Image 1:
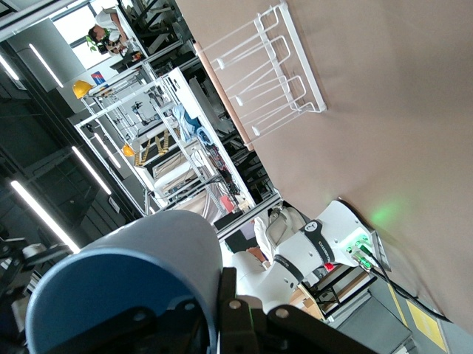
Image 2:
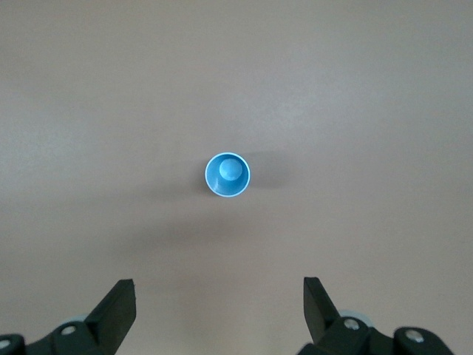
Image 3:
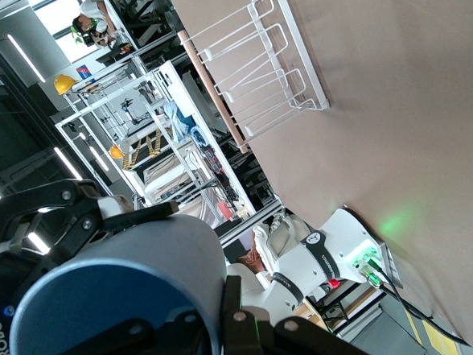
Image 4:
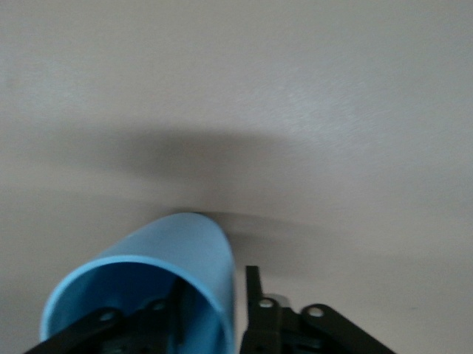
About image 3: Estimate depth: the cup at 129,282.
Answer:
Its depth is about 17.2 centimetres.
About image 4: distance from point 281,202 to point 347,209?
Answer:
I'd say 4.8 centimetres.
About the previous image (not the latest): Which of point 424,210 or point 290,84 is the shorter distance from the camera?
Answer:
Closer: point 424,210
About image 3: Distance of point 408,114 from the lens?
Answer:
42.8 centimetres from the camera.
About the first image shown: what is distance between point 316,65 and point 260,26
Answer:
Around 18.4 centimetres, point to point.
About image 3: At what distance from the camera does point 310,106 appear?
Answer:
Close to 65.6 centimetres.
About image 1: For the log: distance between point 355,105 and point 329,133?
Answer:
~15.2 centimetres
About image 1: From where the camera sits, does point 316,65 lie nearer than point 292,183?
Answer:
yes
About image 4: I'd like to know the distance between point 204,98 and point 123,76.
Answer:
Around 5.9 centimetres, point to point.
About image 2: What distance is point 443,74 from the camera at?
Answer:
Estimated at 56.1 centimetres.
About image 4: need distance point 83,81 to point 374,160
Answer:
21.3 centimetres or so.
